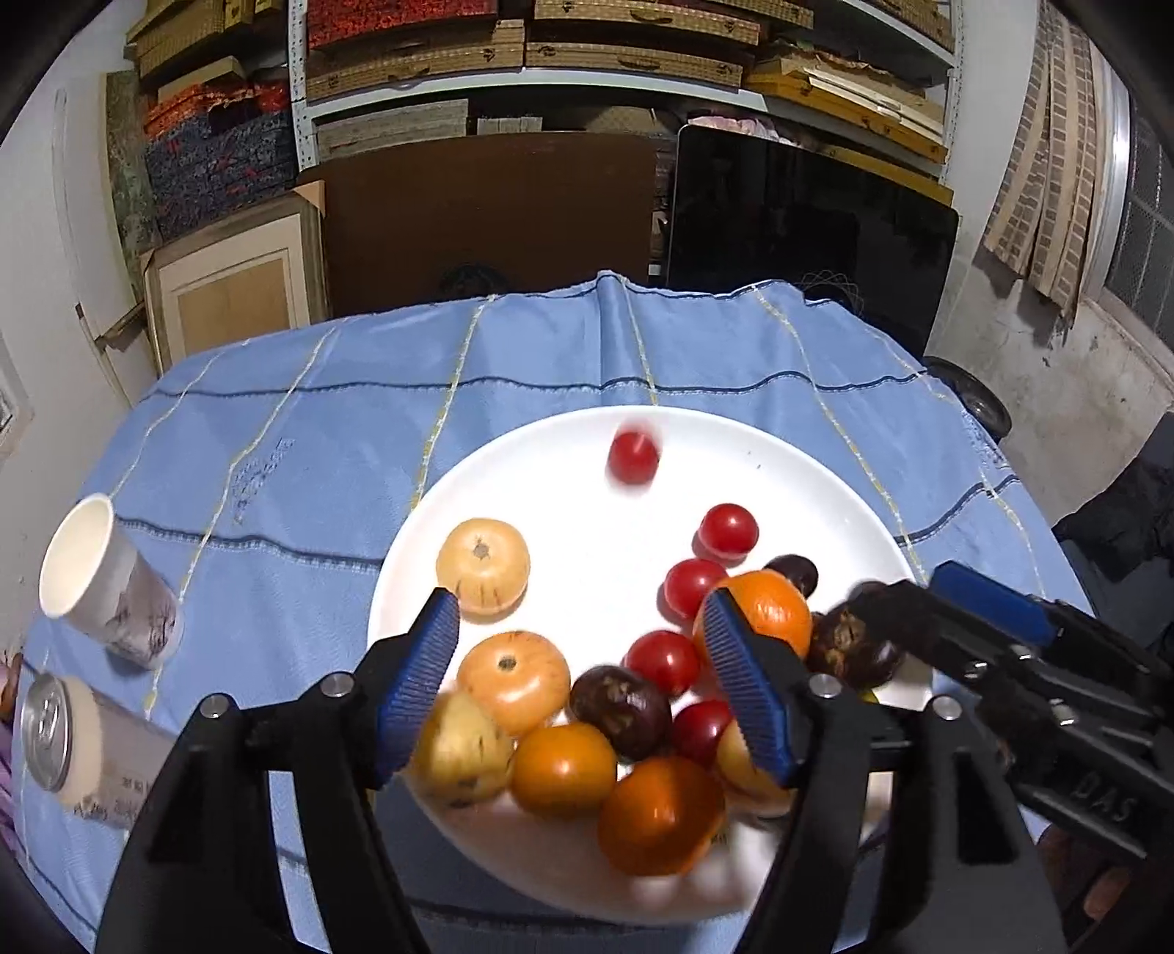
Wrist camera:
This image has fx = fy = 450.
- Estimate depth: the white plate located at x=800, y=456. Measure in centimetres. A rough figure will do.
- 24 centimetres.
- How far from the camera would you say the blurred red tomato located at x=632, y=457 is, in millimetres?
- 243 millimetres.
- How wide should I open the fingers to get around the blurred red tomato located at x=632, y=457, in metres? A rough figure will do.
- 0.03 metres.
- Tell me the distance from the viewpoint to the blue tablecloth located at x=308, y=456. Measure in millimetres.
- 278 millimetres.
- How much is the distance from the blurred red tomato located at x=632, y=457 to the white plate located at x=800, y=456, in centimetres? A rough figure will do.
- 10 centimetres.
